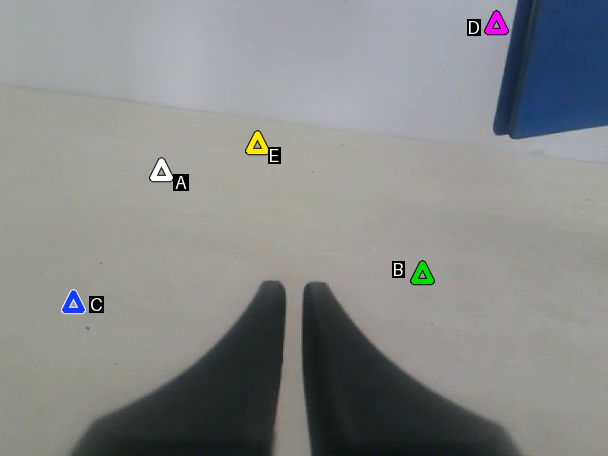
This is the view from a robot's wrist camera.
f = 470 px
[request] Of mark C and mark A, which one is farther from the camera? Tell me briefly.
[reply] My answer is mark A.
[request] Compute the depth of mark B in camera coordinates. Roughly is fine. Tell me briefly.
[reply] Looks like 44 cm.
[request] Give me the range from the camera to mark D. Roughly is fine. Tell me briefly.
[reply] Looks like 60 cm.
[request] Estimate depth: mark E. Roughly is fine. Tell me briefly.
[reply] Looks like 63 cm.
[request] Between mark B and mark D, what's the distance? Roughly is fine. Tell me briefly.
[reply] About 37 cm, straight-line.
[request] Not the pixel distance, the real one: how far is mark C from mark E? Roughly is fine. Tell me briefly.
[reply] They're about 33 cm apart.
